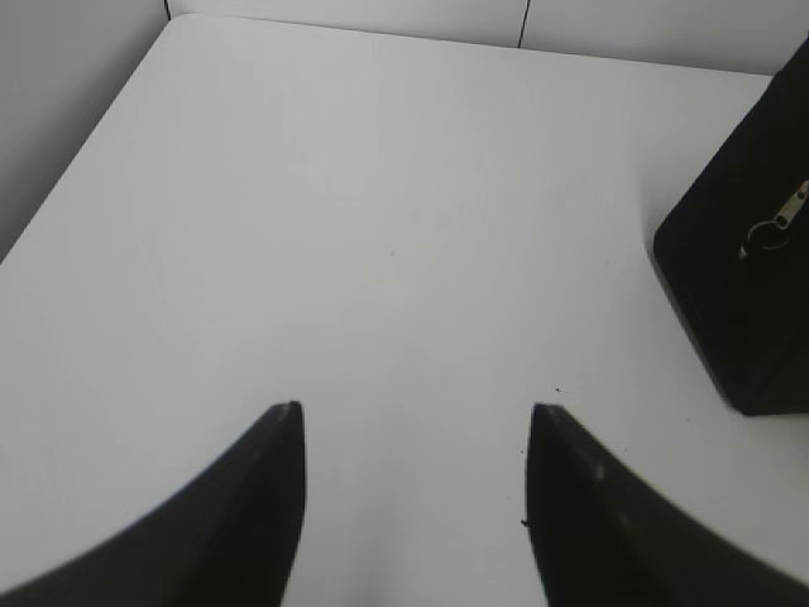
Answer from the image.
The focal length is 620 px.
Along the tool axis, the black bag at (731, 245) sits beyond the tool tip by 27.3 centimeters.
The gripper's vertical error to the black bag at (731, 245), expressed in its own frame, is 4.6 centimeters down.
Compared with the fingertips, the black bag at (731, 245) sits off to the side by 19.9 centimeters right.
